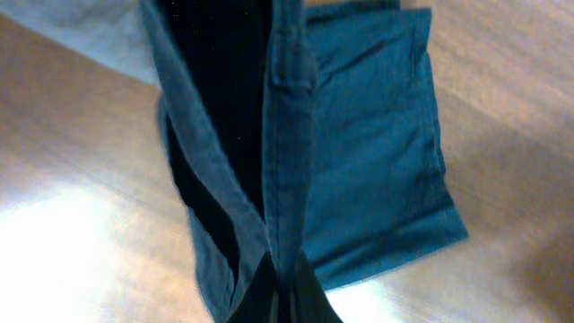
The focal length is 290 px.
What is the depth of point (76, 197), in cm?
32.5
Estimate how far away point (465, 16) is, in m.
0.32
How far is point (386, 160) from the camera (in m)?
0.33
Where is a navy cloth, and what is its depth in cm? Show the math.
Position in the image: (350, 189)
Edges: (170, 162), (437, 118)
Apparent size = √((437 − 170)² + (162 − 118)²) = 271 px
Actual size ≈ 30.0 cm
Depth = focal length × actual size / apparent size = 290 × 30.0 / 271 = 32.1 cm
